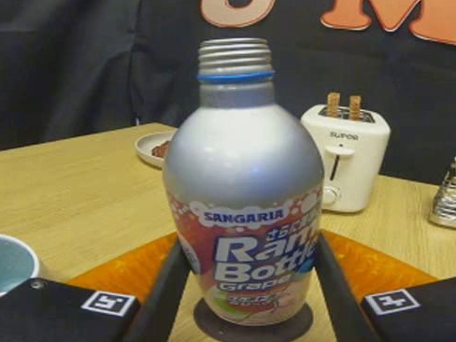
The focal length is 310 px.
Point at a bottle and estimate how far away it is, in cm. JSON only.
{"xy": [241, 159], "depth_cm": 9.8}
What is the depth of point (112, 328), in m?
0.060
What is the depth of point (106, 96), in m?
0.862
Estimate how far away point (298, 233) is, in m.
0.109
